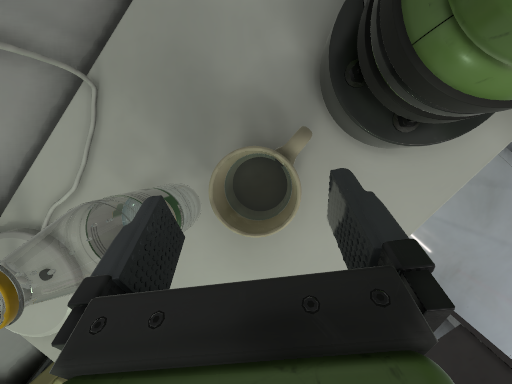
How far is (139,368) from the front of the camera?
0.053m

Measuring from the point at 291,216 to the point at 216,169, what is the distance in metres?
0.075

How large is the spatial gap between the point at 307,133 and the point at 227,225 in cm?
10.8

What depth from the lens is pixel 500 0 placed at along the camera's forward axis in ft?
0.294

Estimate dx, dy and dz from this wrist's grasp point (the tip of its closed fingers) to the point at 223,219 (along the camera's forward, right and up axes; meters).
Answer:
(0.058, -0.025, -0.015)

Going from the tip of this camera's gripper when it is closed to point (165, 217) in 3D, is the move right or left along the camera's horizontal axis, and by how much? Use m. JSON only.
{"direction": "left", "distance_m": 0.048}

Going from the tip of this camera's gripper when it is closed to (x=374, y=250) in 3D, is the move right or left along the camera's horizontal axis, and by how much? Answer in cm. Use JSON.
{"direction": "right", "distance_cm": 4.6}

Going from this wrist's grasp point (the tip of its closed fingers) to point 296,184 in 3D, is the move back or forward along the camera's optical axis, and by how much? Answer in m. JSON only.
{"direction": "forward", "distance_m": 0.048}

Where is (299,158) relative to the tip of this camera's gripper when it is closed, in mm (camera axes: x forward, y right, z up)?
(137, 59, 51)

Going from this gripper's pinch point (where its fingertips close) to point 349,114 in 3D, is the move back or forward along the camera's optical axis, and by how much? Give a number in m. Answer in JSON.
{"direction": "forward", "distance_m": 0.082}

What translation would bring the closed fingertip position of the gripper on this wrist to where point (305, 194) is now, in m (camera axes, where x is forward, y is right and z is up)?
(0.143, 0.067, 0.006)

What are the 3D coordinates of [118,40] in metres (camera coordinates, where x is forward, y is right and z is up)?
(0.267, -0.172, 0.189)

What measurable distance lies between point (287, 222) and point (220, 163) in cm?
7.6

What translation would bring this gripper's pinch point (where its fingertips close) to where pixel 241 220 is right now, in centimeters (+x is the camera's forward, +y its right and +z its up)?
(8.4, -1.0, -1.9)

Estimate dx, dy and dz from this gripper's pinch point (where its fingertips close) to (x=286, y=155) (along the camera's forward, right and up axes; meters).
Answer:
(0.055, 0.031, 0.041)

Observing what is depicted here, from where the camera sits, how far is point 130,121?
0.921ft

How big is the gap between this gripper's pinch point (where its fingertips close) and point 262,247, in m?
0.172

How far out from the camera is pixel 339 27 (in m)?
0.203

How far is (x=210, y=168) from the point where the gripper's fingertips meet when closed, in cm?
16.4

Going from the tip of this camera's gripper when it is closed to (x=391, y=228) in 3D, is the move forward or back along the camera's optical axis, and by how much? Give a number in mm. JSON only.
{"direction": "back", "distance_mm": 52}
